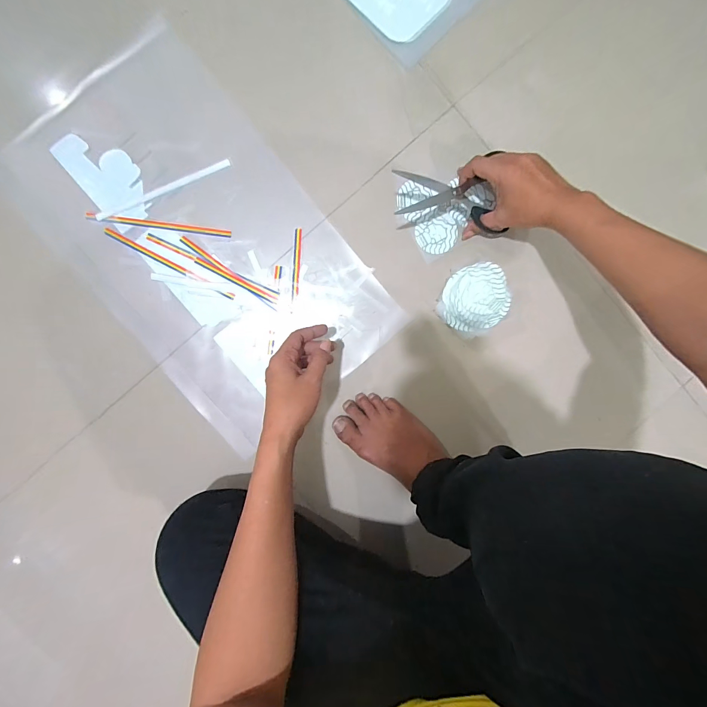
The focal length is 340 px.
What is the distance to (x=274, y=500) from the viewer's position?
1.193ft

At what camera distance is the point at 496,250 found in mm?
536

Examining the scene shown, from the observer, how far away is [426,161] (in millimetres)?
533

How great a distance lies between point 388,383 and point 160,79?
0.58 metres

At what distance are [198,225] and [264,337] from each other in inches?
7.92

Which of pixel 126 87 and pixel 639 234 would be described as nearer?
pixel 639 234

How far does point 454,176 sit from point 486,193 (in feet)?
0.19

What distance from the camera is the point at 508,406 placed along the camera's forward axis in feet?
1.84

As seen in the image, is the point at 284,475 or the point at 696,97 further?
the point at 696,97

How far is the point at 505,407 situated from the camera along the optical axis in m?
0.56

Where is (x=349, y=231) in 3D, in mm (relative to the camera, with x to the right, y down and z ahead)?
(-6, -194, 533)

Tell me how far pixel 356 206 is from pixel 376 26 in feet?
0.88

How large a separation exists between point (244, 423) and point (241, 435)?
0.02m

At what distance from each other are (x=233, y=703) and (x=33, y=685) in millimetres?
1575

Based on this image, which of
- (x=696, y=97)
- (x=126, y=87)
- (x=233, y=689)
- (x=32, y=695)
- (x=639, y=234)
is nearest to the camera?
(x=233, y=689)

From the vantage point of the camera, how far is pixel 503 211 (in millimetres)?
478

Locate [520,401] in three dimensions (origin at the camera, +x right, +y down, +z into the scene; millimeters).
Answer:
(280, 80, 562)

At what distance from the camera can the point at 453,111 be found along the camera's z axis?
0.53 metres

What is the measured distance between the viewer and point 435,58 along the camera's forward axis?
1.711ft

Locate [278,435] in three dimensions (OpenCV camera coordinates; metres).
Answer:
(-0.084, 0.091, 0.376)

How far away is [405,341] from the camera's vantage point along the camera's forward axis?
549mm

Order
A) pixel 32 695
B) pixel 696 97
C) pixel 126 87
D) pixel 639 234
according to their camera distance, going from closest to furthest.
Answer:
pixel 639 234 < pixel 126 87 < pixel 696 97 < pixel 32 695

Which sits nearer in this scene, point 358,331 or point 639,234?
point 639,234
